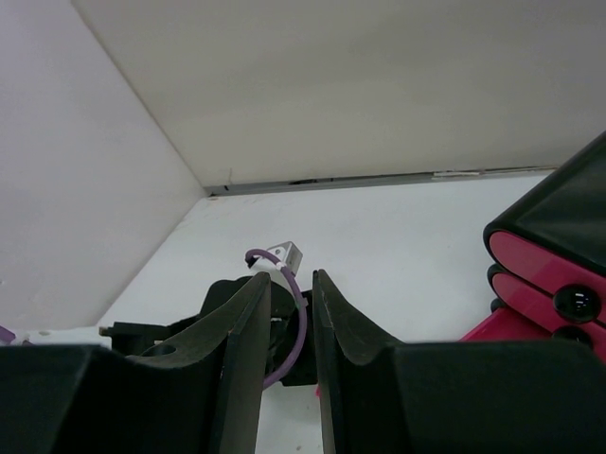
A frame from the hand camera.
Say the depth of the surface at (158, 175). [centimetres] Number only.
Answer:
89.6
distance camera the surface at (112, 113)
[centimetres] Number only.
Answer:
79.8
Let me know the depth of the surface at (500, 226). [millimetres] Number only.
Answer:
326
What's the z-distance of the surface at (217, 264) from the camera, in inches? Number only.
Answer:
29.5
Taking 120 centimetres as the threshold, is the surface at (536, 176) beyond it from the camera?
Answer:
No
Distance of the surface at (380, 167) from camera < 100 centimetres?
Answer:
Yes
